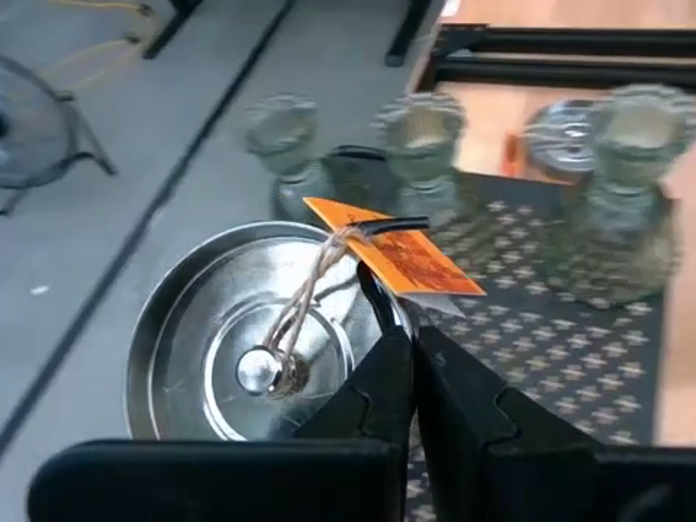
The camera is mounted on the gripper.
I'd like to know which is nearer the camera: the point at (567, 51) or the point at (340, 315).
Checking the point at (567, 51) against the point at (340, 315), the one with less depth is the point at (340, 315).
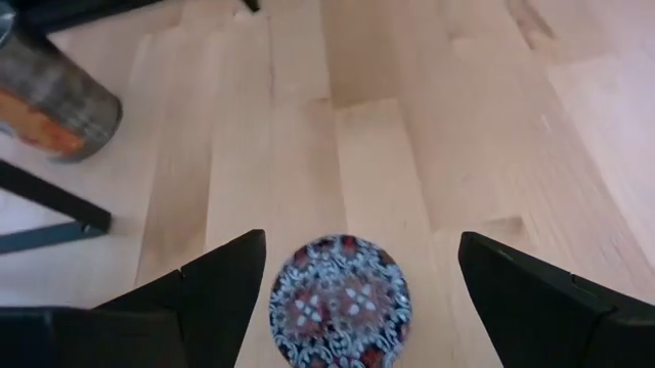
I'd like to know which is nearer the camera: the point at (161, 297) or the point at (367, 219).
Checking the point at (161, 297) against the point at (367, 219), the one with less depth is the point at (161, 297).
